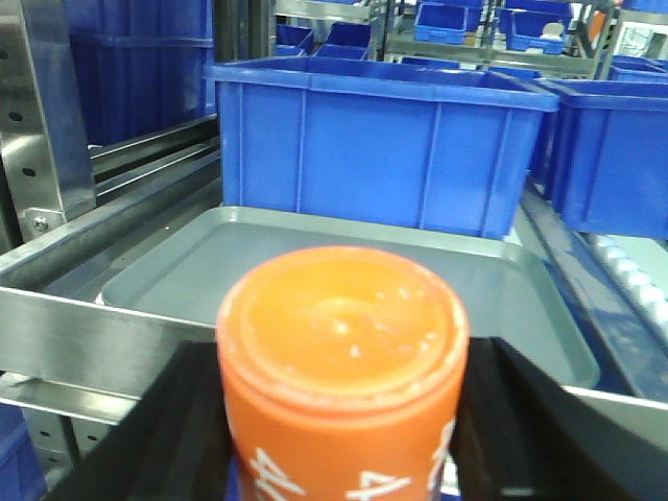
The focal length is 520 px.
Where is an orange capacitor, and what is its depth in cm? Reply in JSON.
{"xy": [338, 312], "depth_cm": 9.6}
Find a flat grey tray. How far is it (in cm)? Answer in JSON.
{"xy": [199, 267], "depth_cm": 46.3}
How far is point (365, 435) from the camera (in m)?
0.081
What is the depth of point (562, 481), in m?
0.078
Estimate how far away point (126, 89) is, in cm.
86.3
